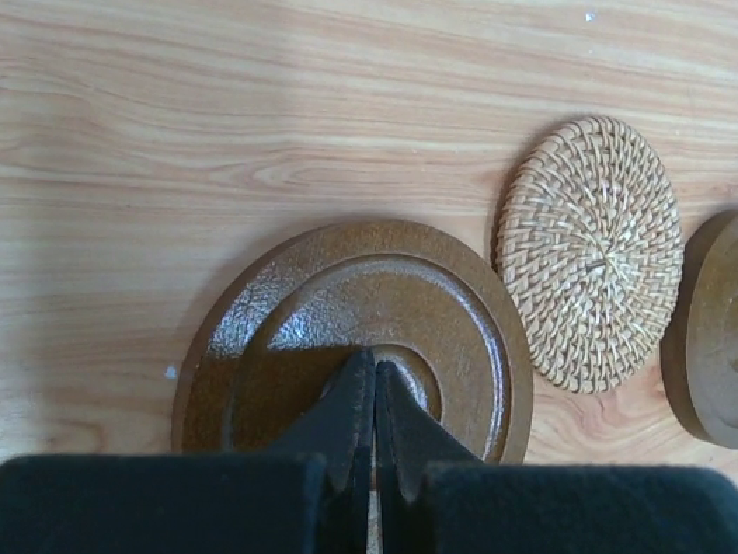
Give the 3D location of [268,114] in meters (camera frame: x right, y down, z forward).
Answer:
(-0.025, -0.041, 0.140)

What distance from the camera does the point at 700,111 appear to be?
0.231 meters

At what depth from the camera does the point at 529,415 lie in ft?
0.563

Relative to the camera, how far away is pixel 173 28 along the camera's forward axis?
0.422 ft

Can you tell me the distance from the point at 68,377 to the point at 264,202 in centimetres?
6.1

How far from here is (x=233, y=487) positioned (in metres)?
0.033

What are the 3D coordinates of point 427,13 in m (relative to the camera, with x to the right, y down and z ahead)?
(0.017, -0.077, 0.162)

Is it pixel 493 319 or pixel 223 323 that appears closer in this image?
pixel 223 323

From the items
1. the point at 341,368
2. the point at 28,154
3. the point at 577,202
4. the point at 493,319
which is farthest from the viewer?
the point at 577,202

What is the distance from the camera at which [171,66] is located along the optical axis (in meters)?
0.129

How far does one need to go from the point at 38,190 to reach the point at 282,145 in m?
0.057

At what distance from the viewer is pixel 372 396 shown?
11.1cm

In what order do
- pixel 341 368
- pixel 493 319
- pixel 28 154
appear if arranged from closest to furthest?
pixel 28 154, pixel 341 368, pixel 493 319

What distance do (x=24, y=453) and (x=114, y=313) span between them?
3.6 centimetres

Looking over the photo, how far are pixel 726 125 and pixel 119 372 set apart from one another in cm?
26.1

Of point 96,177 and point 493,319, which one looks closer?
point 96,177

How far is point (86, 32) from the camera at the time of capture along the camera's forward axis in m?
0.120

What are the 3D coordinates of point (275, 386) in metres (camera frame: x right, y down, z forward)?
(-0.023, 0.027, 0.132)

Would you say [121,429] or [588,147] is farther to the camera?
[588,147]

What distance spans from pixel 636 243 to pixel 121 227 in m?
0.178

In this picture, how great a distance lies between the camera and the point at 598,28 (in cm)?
19.8

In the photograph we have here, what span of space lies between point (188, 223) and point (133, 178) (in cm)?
1.5

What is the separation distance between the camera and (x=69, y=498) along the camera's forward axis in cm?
3.2
